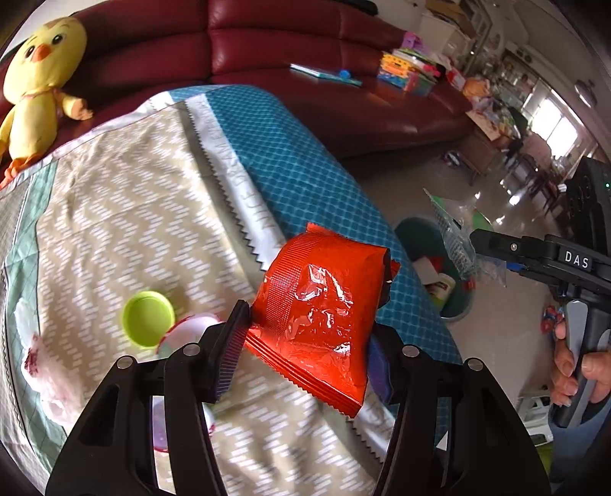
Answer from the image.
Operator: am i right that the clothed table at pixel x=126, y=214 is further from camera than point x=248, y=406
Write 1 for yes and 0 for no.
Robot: 1
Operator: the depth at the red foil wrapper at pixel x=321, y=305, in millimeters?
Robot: 90 mm
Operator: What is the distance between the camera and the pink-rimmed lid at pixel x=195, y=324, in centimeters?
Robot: 18.0 cm
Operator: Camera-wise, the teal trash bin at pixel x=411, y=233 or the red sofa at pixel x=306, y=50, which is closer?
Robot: the teal trash bin
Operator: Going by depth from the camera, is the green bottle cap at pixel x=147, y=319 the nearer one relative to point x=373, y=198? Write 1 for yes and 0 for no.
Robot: 1
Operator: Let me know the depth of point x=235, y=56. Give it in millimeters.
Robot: 703 mm
